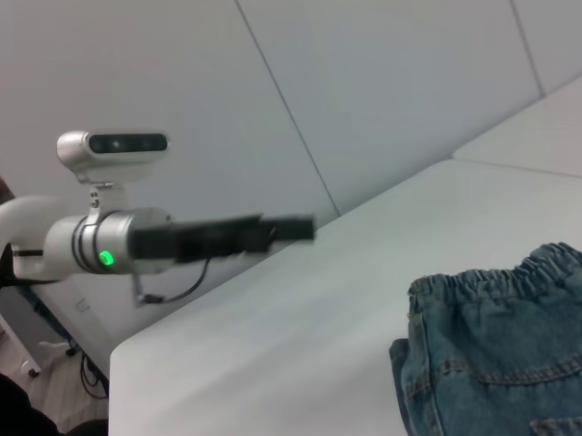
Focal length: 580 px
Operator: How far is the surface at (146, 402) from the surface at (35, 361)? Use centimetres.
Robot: 257.8 centimetres
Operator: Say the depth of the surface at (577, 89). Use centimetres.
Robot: 93.6 centimetres
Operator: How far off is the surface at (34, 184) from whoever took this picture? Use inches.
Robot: 31.0 inches
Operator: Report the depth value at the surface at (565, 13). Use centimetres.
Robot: 94.8 centimetres
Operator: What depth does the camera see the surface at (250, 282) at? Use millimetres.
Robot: 841 millimetres
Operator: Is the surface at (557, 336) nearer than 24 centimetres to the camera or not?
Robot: no
